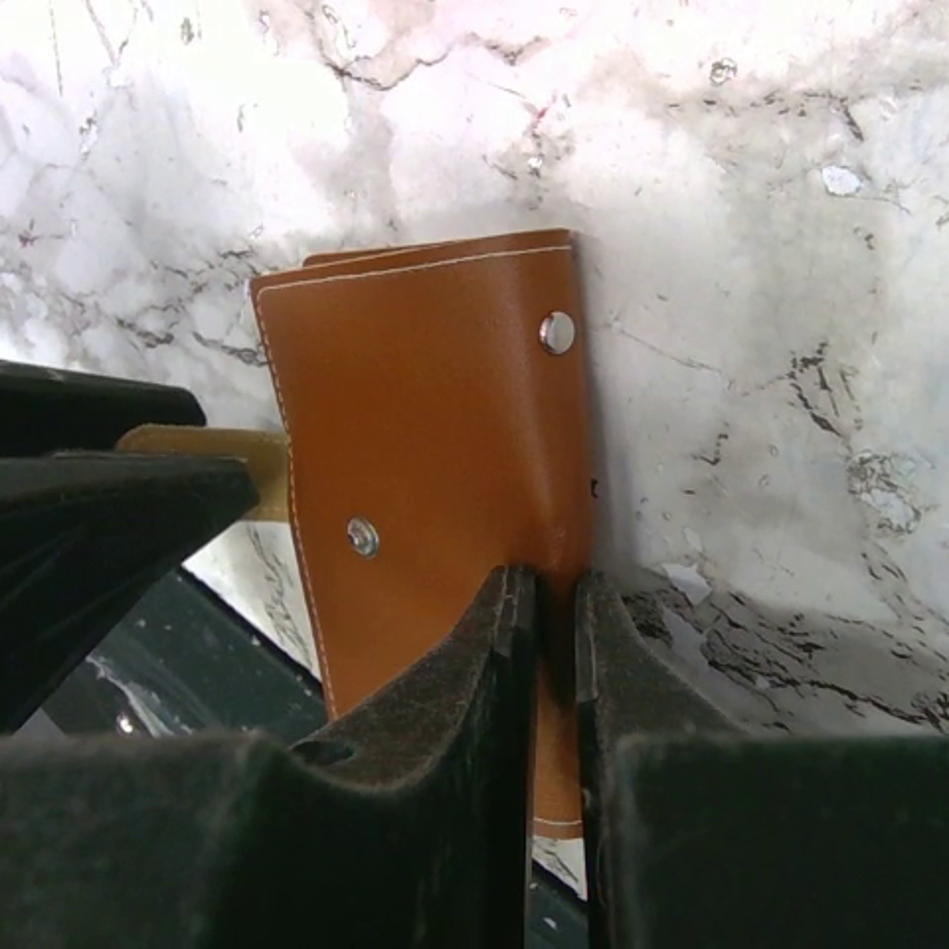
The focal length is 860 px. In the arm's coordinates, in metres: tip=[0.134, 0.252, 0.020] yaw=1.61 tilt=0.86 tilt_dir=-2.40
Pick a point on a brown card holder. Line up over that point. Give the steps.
Brown card holder: pixel (435, 414)
Where the gripper would land: (596, 570)
Offset right in the picture ~ -0.023 m
Offset up in the picture ~ 0.029 m
Picture right, in the arm's axes = (cos(yaw), sin(yaw)) = (cos(1.61), sin(1.61)) = (-0.039, 0.999)
Picture up, in the arm's axes = (-sin(yaw), cos(yaw)) = (-0.999, -0.039)
Move = offset right * picture right + offset up * picture up = -0.023 * (-0.039, 0.999) + 0.029 * (-0.999, -0.039) = (-0.028, -0.024) m
New position = tip + move = (0.134, 0.252) + (-0.028, -0.024) = (0.106, 0.228) m
Distance to move = sqrt((-0.028)**2 + (-0.024)**2) = 0.037 m
Lined up to begin with (within 0.02 m)? 0.037 >= 0.02, so no
